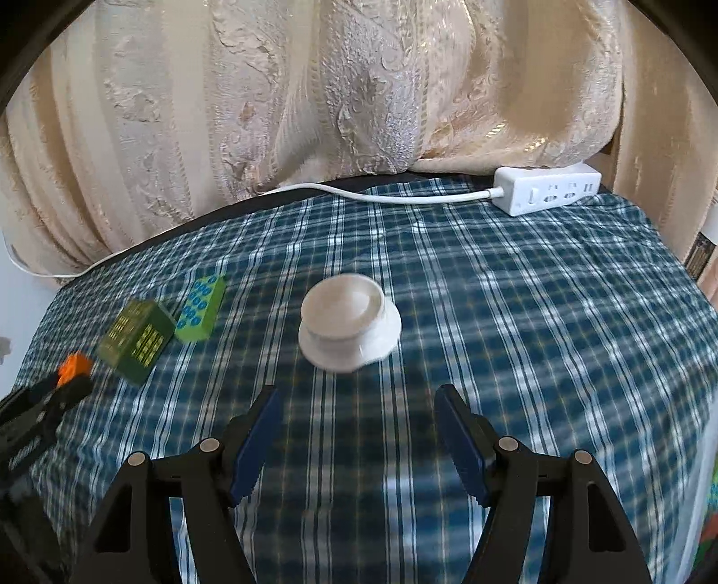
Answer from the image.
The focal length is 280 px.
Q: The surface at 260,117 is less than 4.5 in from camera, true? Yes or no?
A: no
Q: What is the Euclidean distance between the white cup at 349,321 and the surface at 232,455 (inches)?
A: about 3.8 in
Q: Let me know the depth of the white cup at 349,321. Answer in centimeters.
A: about 15.1 cm
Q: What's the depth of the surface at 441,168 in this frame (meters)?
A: about 0.274 m
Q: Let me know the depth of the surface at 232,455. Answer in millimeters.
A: about 68 mm
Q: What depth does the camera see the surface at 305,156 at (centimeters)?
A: about 28.9 cm
